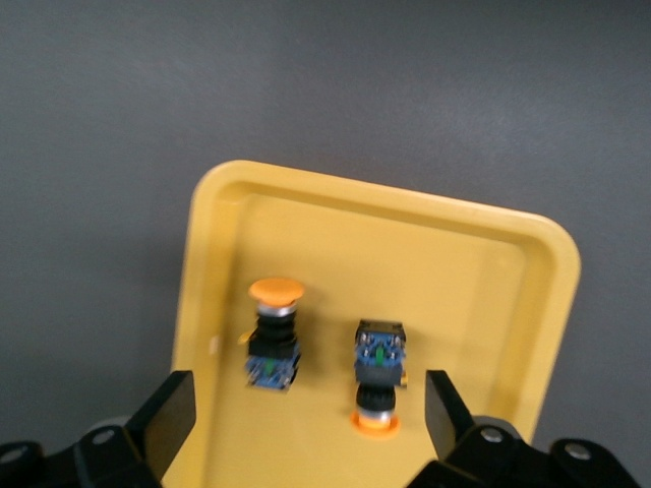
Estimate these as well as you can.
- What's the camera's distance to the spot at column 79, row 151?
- 322 mm
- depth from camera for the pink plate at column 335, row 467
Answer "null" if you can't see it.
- null
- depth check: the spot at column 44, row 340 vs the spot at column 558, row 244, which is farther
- the spot at column 44, row 340
